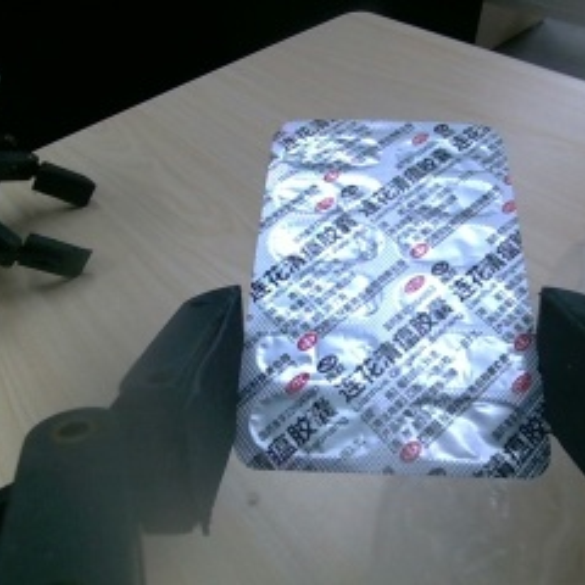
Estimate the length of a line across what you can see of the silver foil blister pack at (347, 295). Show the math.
Actual span ~ 4.9 cm
Edge pixels: (249, 292), (529, 302)
Apparent span = sqrt((529 - 249)**2 + (302 - 292)**2) = 280 px
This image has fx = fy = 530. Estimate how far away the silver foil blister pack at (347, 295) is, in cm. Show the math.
Depth = focal length * actual span / apparent span = 530 * 4.9 / 280 = 9.3 cm
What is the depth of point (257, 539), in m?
0.24
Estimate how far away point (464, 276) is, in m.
0.09
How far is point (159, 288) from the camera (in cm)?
35.0
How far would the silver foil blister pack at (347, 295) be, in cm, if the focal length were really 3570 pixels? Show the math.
Depth = focal length * actual span / apparent span = 3570 * 4.9 / 280 = 62.5 cm
